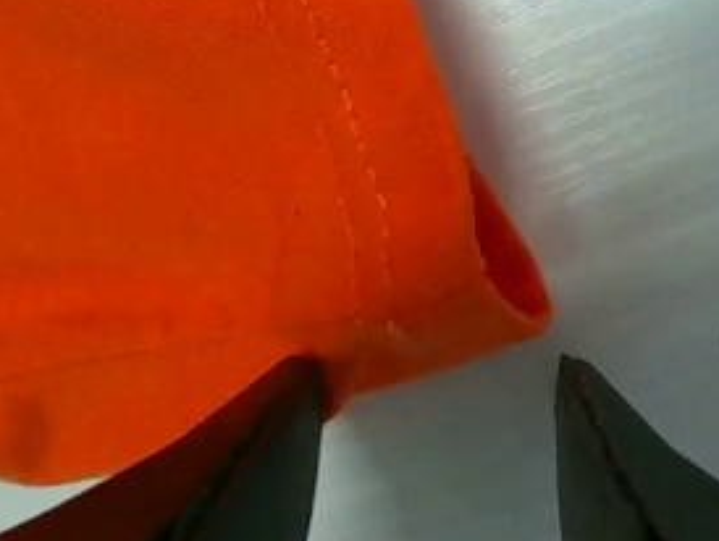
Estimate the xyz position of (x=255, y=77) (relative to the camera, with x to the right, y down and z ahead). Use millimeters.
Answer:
(-14, -26, 141)

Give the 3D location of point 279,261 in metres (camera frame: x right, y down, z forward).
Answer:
(-0.011, -0.001, 0.149)

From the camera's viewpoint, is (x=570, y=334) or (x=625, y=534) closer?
(x=625, y=534)

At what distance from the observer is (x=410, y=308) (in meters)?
0.144

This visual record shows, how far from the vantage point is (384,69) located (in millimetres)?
136

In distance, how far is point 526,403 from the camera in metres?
0.151

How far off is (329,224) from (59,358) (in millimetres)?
50

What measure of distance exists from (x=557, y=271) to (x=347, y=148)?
3.4 centimetres

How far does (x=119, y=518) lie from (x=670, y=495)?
0.160 feet

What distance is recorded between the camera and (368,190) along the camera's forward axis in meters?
0.140

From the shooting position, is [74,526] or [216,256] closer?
[74,526]

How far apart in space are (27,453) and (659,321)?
0.103 metres

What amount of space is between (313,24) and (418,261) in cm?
3.4

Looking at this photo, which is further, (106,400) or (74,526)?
(106,400)

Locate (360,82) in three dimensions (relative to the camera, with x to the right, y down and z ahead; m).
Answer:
(0.000, -0.025, 0.137)

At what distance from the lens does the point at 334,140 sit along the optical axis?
14.0 cm

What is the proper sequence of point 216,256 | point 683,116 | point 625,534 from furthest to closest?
1. point 216,256
2. point 683,116
3. point 625,534

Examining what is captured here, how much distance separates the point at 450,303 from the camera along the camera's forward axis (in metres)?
0.142

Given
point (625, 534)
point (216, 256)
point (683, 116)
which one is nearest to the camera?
point (625, 534)

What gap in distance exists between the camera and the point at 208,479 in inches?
3.95

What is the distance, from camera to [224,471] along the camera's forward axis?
10.2cm

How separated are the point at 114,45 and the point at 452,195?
50 mm

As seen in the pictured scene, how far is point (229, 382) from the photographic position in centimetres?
15.9
